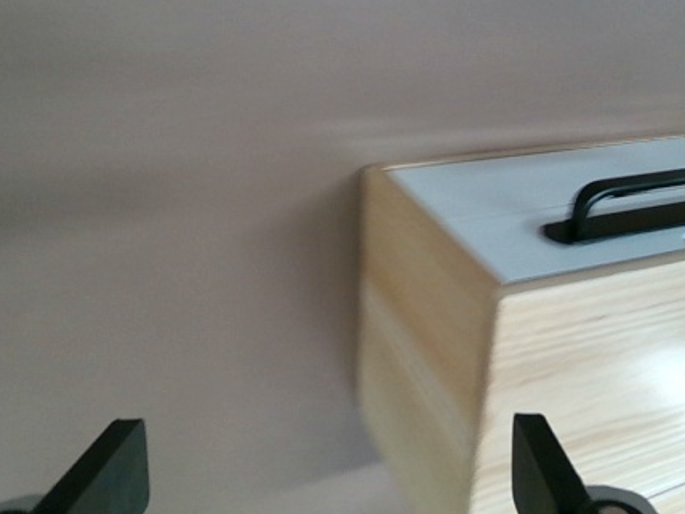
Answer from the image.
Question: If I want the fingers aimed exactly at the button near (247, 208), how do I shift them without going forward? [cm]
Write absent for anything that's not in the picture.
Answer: absent

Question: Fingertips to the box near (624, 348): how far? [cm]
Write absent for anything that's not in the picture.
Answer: 27.5 cm away.

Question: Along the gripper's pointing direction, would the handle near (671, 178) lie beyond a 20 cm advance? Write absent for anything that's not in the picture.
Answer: yes

